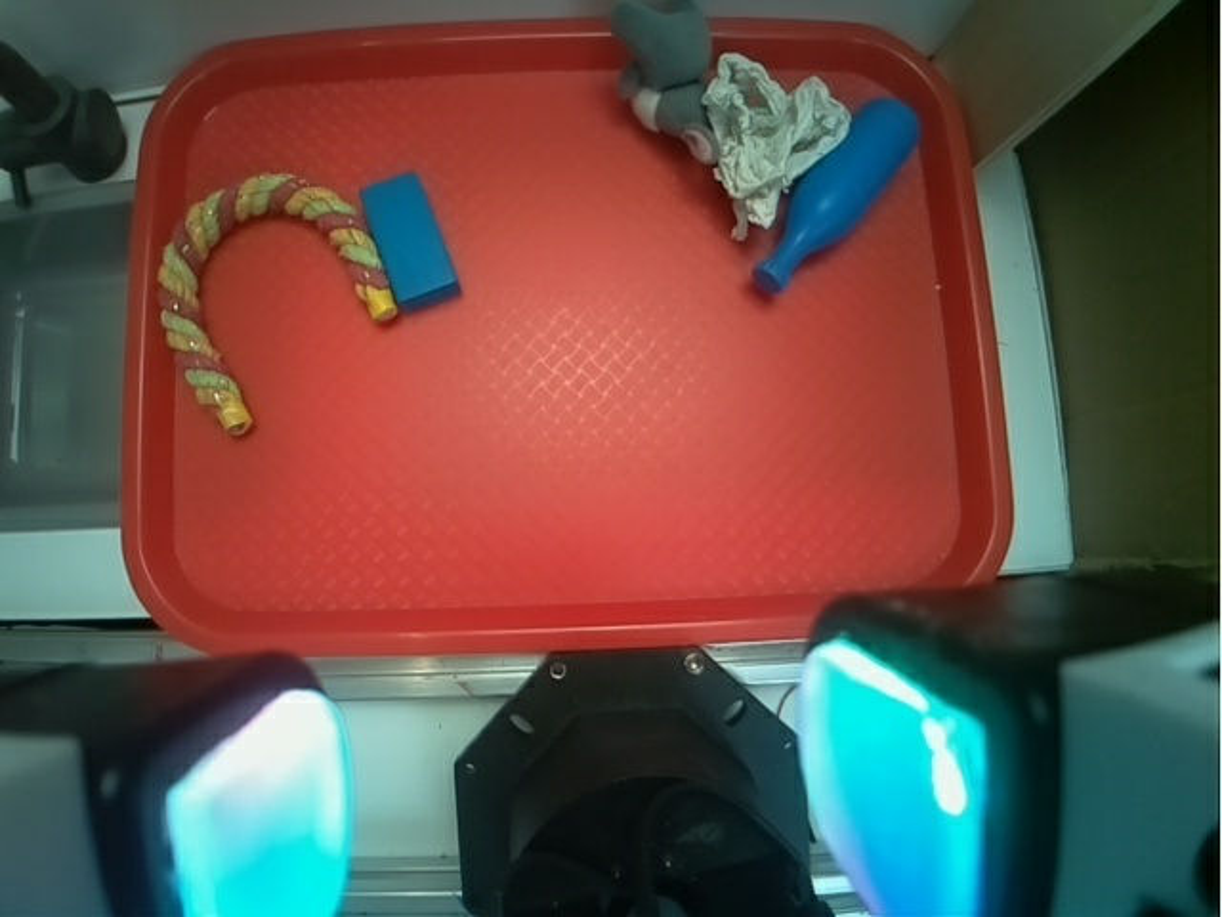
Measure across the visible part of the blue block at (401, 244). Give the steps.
Actual span ~ 3.1 cm
Edge pixels: (380, 253), (439, 230)
Apparent span = sqrt((439 - 380)**2 + (253 - 230)**2) = 63 px
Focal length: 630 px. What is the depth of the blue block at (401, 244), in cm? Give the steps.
Distance = focal length * actual span / apparent span = 630 * 3.1 / 63 = 31.0 cm
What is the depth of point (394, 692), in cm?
30.1
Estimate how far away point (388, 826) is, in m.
0.297
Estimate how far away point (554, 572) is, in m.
0.301
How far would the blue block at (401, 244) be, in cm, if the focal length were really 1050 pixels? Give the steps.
Distance = focal length * actual span / apparent span = 1050 * 3.1 / 63 = 51.7 cm
